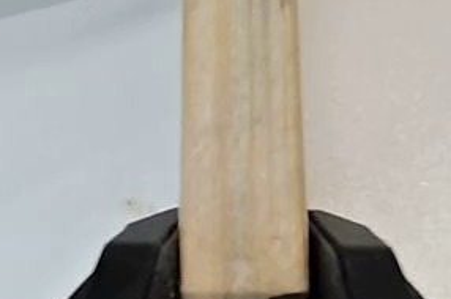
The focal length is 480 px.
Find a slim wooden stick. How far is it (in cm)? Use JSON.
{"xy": [243, 228], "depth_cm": 8.1}
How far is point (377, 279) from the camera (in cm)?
6.8
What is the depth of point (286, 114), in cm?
8.6
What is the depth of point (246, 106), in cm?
8.7
